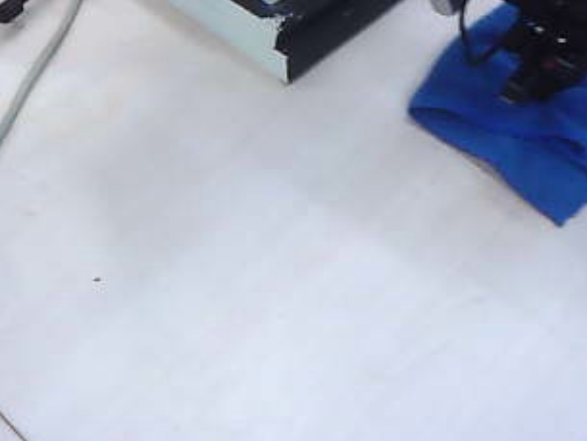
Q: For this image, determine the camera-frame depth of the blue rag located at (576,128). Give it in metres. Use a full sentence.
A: The depth of the blue rag located at (576,128) is 0.649 m.
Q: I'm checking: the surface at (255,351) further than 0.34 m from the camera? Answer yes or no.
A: yes
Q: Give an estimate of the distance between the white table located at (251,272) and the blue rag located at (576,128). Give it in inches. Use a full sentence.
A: The white table located at (251,272) and the blue rag located at (576,128) sit about 10.4 in from each other.
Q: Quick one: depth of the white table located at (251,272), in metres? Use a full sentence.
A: The camera sees the white table located at (251,272) at a depth of 0.589 m.
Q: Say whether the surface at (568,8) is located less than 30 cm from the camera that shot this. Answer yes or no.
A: no
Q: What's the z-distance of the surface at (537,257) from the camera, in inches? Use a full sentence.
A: Along the camera's viewing axis, the surface at (537,257) is 24.2 in out.
